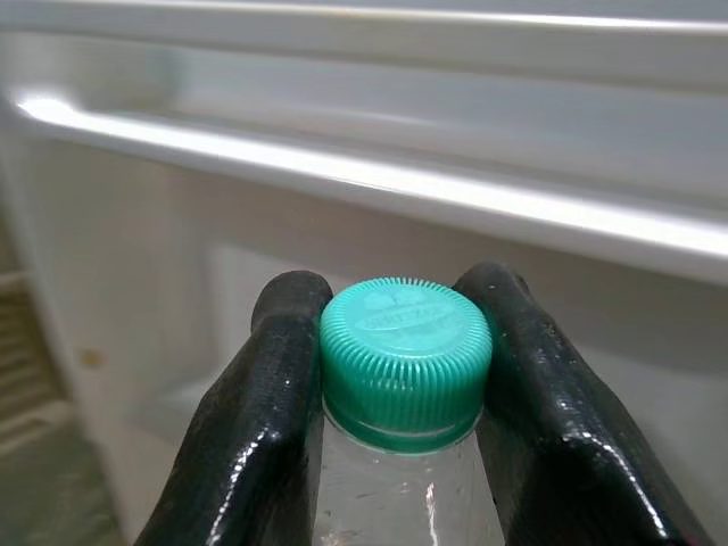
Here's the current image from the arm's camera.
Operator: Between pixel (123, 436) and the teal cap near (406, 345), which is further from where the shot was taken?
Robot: pixel (123, 436)
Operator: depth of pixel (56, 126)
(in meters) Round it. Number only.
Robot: 0.20
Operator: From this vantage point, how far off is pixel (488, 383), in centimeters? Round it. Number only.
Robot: 7
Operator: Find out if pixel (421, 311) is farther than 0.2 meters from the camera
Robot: No.
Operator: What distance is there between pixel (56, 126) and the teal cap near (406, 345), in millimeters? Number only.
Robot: 202
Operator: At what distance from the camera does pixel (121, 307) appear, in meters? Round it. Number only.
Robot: 0.29
